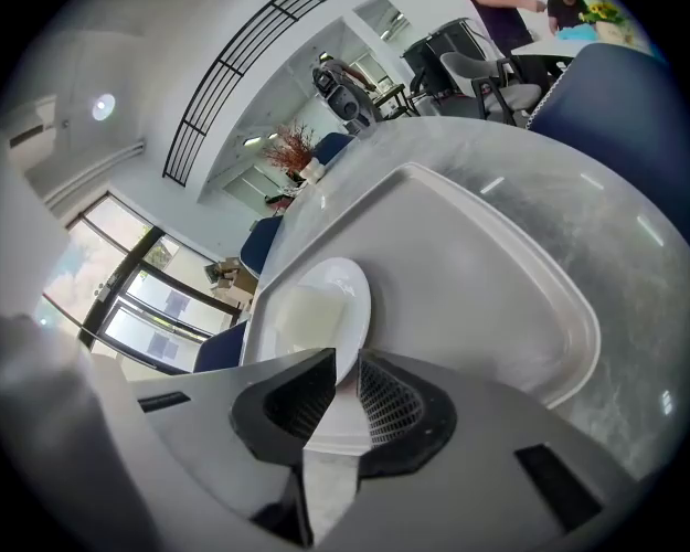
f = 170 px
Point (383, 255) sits 0.170m from the camera.
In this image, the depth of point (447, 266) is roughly 0.117m.
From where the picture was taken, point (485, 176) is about 0.126m away.
